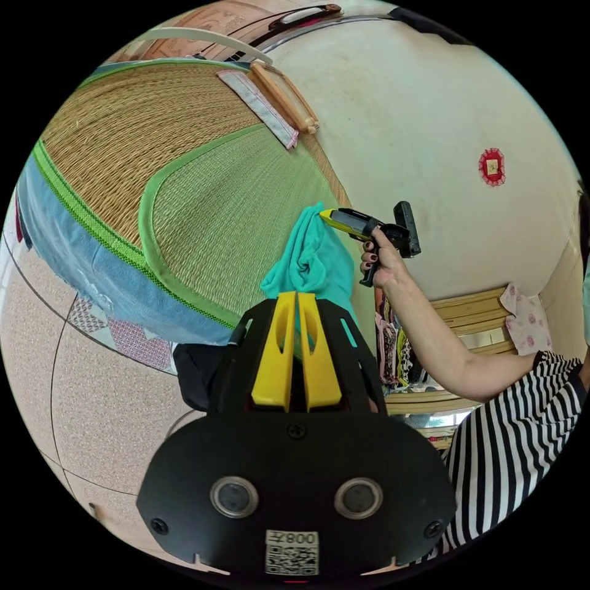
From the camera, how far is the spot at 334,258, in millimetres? 489mm
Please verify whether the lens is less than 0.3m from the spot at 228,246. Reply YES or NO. YES
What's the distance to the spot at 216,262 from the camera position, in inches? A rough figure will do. 8in
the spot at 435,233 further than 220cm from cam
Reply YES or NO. NO
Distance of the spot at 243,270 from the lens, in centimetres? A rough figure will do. 24cm
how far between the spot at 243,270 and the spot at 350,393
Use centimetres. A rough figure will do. 22cm
